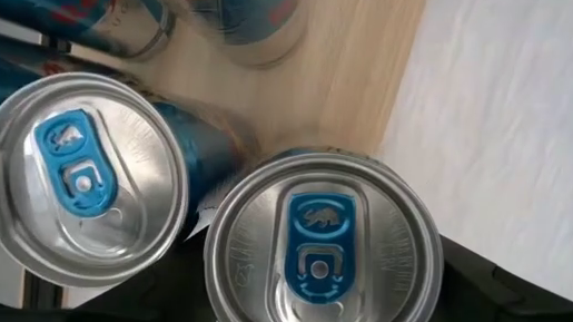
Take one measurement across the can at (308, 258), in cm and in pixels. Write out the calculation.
Actual size ~ 5.0 cm
Edges: (205, 258), (442, 258)
Size in the image = 442 - 205 = 237 px
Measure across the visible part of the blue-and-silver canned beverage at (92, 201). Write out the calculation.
Actual size ~ 4.9 cm
Edges: (61, 283), (136, 91)
Size in the image = sqrt((136 - 61)**2 + (283 - 91)**2) = 206 px
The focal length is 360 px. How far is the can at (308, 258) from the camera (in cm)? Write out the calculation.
Distance from the camera = focal length * actual size / size in the image = 360 * 5.0 / 237 = 7.6 cm
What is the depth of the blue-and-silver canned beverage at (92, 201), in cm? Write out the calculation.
Distance from the camera = focal length * actual size / size in the image = 360 * 4.9 / 206 = 8.6 cm
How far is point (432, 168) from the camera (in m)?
0.247
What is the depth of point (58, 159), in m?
0.082
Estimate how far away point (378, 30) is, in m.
0.198
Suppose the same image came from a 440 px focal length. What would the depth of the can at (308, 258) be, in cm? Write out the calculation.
Distance from the camera = focal length * actual size / size in the image = 440 * 5.0 / 237 = 9.3 cm
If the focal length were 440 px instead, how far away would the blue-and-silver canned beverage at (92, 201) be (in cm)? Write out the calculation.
Distance from the camera = focal length * actual size / size in the image = 440 * 4.9 / 206 = 10.5 cm
